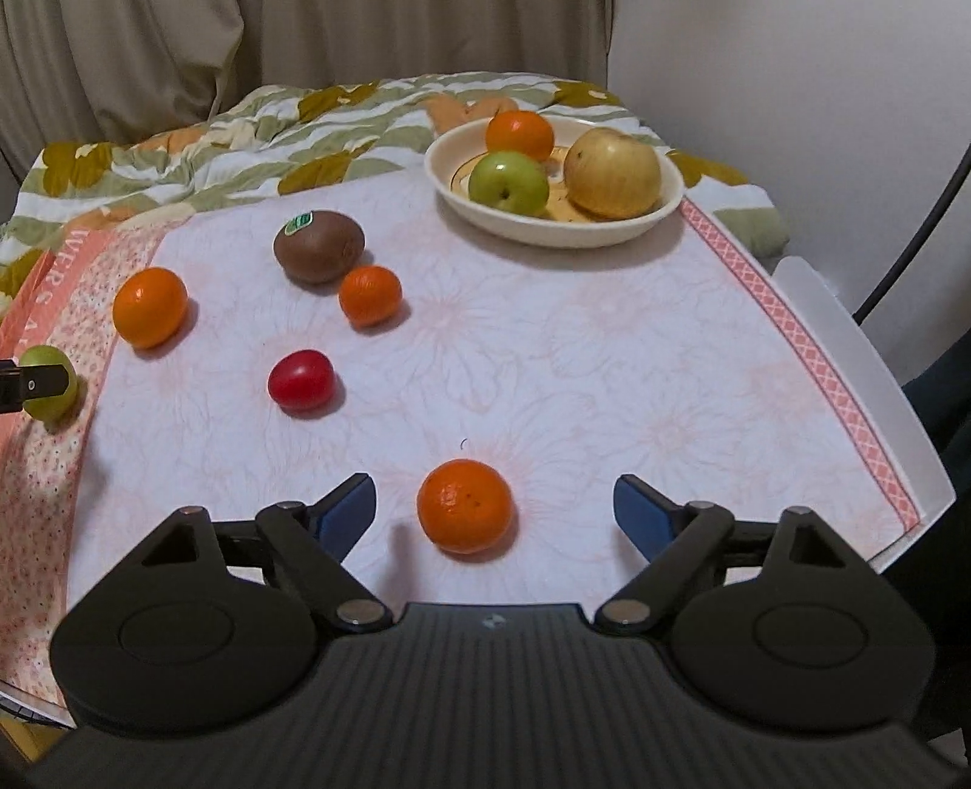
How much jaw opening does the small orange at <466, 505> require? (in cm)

I'd estimate 3.7 cm.

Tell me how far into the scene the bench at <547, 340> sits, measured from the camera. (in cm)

24.6 cm or so.

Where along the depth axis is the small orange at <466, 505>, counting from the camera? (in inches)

That's 6.3 in.

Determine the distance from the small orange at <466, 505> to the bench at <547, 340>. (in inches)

About 4.5 in, straight-line.

